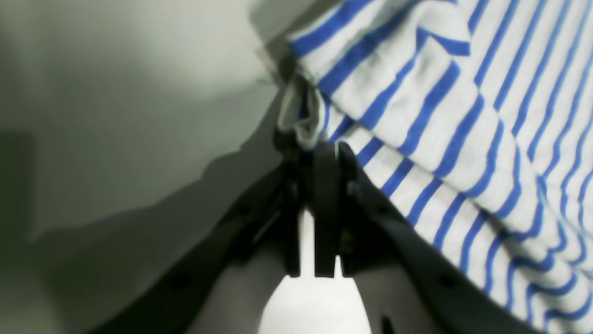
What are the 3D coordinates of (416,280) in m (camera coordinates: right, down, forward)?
(0.024, 0.022, 0.061)

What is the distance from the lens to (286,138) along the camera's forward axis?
0.424 feet

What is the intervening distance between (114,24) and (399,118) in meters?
0.11

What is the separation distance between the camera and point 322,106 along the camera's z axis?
0.12 metres

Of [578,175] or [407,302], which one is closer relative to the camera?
[407,302]

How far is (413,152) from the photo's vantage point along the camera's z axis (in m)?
0.14

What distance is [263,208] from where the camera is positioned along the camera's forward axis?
8.5 cm

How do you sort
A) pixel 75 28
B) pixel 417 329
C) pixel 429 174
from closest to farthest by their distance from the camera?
1. pixel 417 329
2. pixel 75 28
3. pixel 429 174

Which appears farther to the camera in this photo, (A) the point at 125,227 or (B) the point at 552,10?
(B) the point at 552,10

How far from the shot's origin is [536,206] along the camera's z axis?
0.17 m

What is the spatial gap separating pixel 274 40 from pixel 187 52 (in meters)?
0.03

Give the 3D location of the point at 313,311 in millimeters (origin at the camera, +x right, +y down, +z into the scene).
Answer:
(8, 63, 137)

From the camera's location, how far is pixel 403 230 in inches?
2.94

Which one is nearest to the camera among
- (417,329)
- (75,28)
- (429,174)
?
(417,329)

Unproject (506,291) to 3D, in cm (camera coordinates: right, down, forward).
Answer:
(12.5, 7.4, 17.8)

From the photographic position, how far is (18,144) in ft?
0.34

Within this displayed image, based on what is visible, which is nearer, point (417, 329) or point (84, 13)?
point (417, 329)

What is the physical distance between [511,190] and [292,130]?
121 millimetres

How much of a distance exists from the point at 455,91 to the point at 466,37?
0.03 meters

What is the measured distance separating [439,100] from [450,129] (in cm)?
1.5

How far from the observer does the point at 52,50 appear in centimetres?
10.2

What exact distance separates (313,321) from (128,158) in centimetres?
10.0

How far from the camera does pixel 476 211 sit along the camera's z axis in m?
0.17
